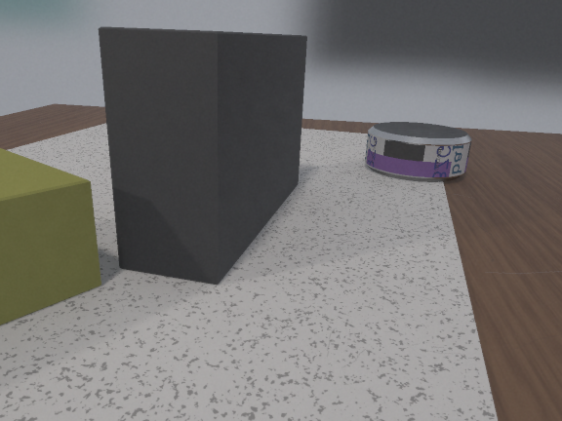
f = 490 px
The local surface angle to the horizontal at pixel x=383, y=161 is 90°.
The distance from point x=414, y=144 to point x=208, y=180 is 0.230 metres.
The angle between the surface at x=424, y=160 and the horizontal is 90°.
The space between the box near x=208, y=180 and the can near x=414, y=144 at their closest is 0.078 metres.
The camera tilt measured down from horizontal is 19°.
